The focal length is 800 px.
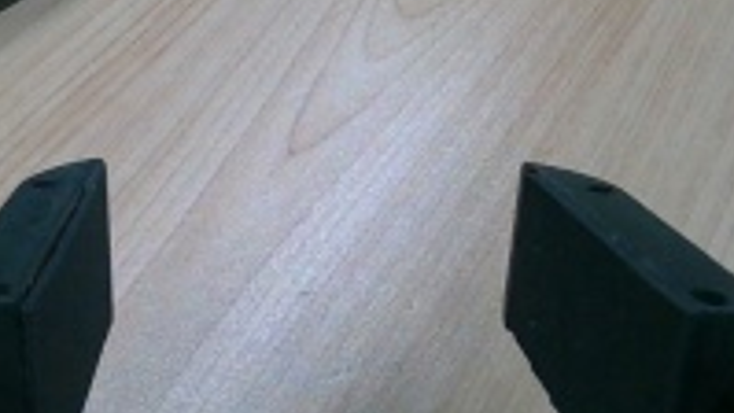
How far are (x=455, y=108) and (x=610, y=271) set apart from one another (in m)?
0.094

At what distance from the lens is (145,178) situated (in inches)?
6.56

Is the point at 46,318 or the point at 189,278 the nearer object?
the point at 46,318

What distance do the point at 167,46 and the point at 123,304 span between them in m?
0.071

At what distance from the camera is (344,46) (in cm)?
18.6

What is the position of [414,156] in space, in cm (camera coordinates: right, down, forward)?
(0.9, -1.0, 16.6)

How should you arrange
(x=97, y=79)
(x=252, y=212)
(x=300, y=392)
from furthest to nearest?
1. (x=97, y=79)
2. (x=252, y=212)
3. (x=300, y=392)

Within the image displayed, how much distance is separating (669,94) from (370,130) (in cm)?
6.0

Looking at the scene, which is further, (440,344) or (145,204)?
(145,204)

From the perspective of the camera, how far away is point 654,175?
0.160 metres

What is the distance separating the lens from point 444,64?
0.592 feet

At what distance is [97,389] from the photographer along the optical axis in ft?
0.458

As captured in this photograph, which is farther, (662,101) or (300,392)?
(662,101)

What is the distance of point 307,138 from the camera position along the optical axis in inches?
6.72

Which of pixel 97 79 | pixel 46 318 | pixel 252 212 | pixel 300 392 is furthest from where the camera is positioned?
pixel 97 79

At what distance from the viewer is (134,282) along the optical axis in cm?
15.2

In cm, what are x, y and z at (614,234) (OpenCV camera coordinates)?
(2.4, 0.3, 8.6)

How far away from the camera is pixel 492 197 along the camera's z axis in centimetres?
16.0

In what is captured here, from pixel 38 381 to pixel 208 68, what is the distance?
4.90 inches

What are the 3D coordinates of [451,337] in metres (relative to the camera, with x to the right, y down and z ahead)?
(0.014, 0.023, 0.143)

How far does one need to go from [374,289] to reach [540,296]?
0.181ft

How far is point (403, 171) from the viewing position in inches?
6.47

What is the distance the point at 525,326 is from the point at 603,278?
1.9cm
